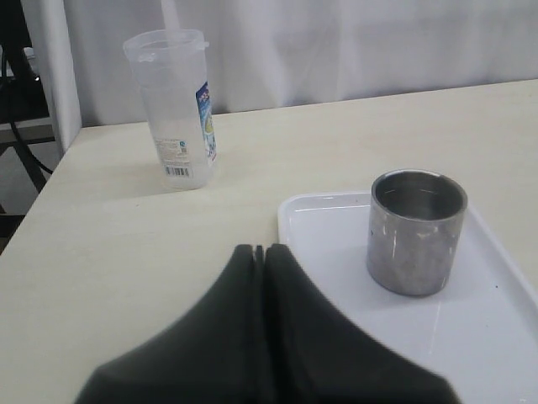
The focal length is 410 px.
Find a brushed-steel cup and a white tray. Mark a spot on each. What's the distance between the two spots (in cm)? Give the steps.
Brushed-steel cup: at (416, 231), depth: about 30.4 cm
White tray: at (471, 337), depth: about 30.5 cm
Offset across the image: about 8.6 cm
Depth offset = 30.5 - 30.4 = 0.1 cm
Total distance = sqrt(offset across the image^2 + depth offset^2) = sqrt(8.6^2 + 0.1^2) = 8.6 cm
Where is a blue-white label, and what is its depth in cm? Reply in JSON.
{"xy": [205, 117], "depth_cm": 46.5}
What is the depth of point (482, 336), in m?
0.30
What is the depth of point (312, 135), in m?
0.60
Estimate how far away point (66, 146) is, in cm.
62.7
